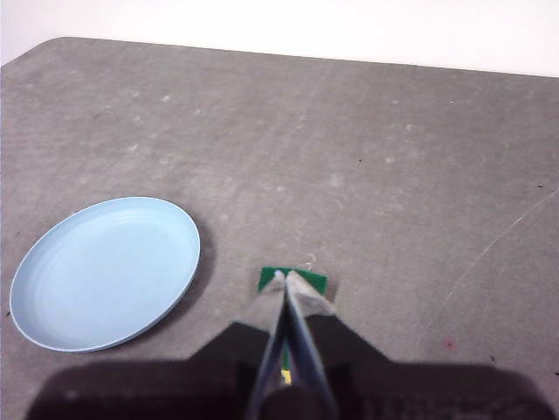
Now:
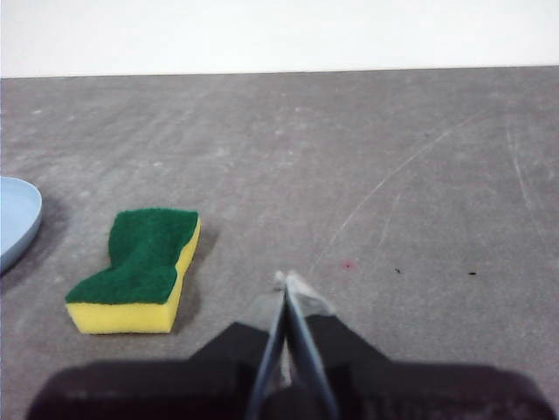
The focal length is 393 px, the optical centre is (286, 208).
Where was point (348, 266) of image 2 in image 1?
[449, 345]
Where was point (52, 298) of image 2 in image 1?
[216, 330]
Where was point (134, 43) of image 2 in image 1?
[249, 21]
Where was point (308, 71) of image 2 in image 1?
[422, 65]
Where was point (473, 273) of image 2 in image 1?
[557, 373]
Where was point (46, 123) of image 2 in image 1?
[177, 117]
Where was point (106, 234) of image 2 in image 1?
[247, 269]
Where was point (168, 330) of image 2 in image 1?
hidden
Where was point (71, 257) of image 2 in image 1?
[224, 290]
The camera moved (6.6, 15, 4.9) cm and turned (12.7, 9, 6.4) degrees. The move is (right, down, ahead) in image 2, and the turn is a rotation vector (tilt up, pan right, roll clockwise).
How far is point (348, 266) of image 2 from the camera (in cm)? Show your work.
Same point in image 1: (449, 345)
Lens distortion: small
With the camera's turn undone = (449, 345) rotated by (-12.7, -9, -6.4) degrees = (413, 424)
Parallax in y = 424 - 266 = 158 px
Pixels from centre = 424 - 208 = 216 px
Depth = (focal length × move down - pixels from centre × move ahead) / parallax = (393 × 15 - 216 × 4.9) / 158 = (5895 - 1058.4) / 158 = 4836.6 / 158 = 30.6 cm
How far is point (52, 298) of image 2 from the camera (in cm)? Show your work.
Same point in image 1: (216, 330)
Lens distortion: small
With the camera's turn undone = (216, 330) rotated by (-12.7, -9, -6.4) degrees = (160, 454)
Parallax in y = 454 - 298 = 156 px
Pixels from centre = 454 - 208 = 246 px
Depth = (focal length × move down - pixels from centre × move ahead) / parallax = (393 × 15 - 246 × 4.9) / 156 = (5895 - 1205.4) / 156 = 4689.6 / 156 = 30.1 cm
